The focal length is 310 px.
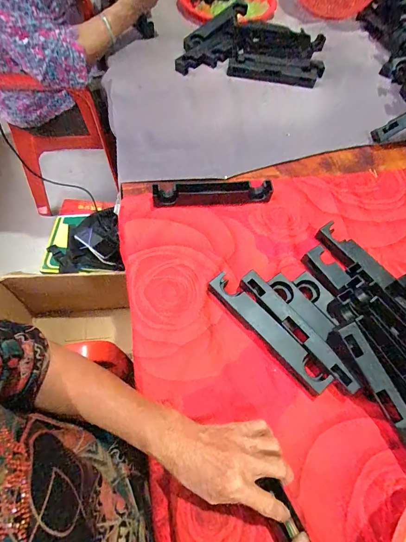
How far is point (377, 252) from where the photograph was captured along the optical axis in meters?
0.50

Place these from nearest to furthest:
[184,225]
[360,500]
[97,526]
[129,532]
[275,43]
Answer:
[97,526]
[129,532]
[360,500]
[184,225]
[275,43]

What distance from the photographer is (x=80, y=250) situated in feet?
3.10

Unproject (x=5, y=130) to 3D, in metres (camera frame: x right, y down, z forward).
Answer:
(-0.574, -0.408, 0.903)

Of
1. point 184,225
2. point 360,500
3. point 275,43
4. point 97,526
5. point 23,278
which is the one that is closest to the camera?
point 97,526

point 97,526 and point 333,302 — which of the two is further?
point 333,302

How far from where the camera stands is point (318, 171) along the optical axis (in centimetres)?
57.4

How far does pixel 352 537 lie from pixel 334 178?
514 mm

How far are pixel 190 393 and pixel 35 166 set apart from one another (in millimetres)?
967

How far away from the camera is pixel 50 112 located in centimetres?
81.7

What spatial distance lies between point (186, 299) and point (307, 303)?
167 millimetres

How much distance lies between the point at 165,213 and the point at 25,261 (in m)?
1.02

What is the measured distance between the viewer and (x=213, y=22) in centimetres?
74.2

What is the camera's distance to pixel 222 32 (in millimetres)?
746

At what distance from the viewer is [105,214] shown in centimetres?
101.8

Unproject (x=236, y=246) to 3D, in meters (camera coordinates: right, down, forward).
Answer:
(0.052, -0.038, 0.488)

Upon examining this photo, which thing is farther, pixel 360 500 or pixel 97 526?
pixel 360 500

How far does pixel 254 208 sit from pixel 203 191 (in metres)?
0.09

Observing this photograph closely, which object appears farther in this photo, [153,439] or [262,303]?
[262,303]

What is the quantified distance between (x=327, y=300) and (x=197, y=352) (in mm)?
193

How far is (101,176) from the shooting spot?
1430 millimetres

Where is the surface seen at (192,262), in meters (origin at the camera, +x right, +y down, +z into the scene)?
(-0.017, -0.012, 0.472)

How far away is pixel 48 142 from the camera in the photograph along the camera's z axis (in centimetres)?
91.1
